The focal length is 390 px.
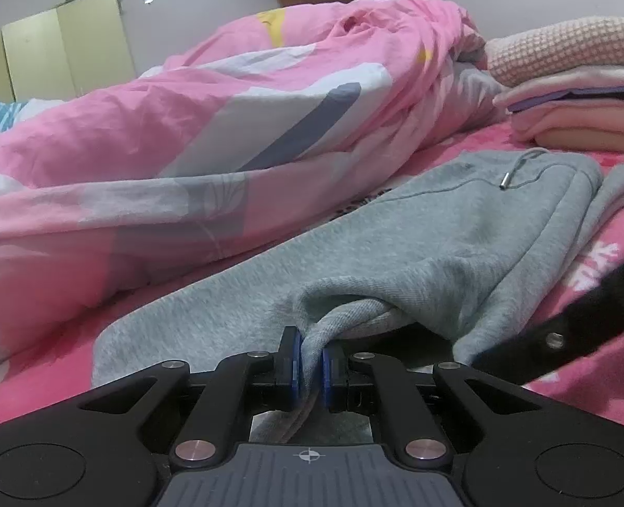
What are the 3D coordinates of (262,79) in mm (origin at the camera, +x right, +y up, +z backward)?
(-73, 254, -528)

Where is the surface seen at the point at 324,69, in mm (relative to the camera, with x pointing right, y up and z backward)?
(19, 281, -550)

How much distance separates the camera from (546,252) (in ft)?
0.71

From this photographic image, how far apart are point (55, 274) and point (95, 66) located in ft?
6.76

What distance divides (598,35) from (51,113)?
2.467 ft

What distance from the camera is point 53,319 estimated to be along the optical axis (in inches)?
15.09

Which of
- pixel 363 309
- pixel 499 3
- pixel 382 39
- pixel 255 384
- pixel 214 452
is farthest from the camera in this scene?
pixel 499 3

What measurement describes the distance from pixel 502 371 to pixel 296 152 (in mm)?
380

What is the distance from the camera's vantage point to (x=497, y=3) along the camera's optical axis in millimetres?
1531

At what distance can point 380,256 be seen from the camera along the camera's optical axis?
32.0cm

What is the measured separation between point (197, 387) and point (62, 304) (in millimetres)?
390

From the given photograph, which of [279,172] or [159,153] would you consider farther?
[279,172]

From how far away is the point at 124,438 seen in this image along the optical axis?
6.3 cm

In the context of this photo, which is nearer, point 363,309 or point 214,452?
point 214,452

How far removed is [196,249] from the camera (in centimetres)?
43.4

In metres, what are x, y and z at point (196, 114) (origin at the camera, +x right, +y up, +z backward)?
(-0.125, 0.150, -0.389)

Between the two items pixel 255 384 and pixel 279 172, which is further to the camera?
pixel 279 172

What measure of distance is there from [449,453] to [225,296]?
27.1 cm

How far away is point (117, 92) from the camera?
0.38 m

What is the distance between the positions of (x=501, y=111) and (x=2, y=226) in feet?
3.40

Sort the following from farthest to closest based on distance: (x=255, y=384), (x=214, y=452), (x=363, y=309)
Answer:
(x=363, y=309), (x=255, y=384), (x=214, y=452)

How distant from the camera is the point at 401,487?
0.05 m

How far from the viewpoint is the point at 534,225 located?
0.24m
